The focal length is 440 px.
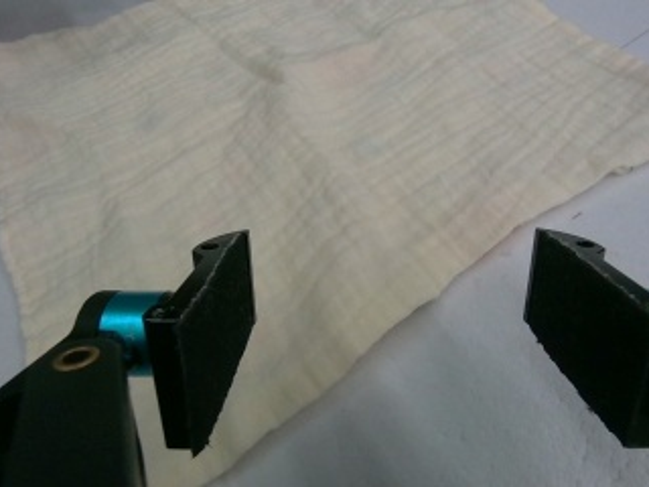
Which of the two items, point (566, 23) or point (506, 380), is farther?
point (566, 23)

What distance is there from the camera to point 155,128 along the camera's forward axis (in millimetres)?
222

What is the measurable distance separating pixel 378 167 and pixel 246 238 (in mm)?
91

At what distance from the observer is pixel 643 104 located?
0.619 feet

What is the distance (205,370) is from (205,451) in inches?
2.38

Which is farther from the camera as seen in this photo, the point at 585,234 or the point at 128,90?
the point at 128,90

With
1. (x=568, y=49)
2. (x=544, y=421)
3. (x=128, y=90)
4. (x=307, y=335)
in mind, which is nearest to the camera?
(x=544, y=421)

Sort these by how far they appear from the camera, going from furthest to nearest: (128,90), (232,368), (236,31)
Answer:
1. (236,31)
2. (128,90)
3. (232,368)

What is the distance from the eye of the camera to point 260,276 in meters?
0.158

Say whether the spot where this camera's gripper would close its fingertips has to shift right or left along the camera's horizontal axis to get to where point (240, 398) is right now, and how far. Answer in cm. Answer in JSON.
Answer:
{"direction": "left", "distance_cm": 3.9}

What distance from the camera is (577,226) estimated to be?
0.156 m

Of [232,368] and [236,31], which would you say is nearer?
[232,368]

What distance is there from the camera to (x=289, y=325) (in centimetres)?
14.5

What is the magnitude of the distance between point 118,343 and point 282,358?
0.074 m

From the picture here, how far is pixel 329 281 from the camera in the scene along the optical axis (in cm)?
15.5

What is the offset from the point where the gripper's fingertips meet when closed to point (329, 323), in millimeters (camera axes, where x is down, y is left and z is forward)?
(18, 12, 33)

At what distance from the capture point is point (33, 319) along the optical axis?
0.163m

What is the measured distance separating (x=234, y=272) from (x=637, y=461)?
11.4 cm

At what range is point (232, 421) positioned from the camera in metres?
0.128

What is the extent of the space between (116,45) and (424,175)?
0.726ft

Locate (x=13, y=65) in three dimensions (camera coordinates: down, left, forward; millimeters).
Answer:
(-111, 195, 282)

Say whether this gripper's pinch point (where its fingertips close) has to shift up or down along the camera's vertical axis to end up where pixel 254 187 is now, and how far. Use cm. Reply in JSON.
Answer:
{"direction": "up", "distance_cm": 3.2}

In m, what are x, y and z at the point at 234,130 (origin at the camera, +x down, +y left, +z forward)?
(-0.054, 0.043, 0.212)

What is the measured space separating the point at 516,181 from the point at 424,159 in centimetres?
3.8

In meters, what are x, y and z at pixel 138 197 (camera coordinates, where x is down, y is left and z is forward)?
(-0.020, 0.080, 0.193)

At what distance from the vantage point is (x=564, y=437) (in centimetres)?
11.6

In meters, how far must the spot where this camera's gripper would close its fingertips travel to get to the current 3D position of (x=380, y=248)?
0.050
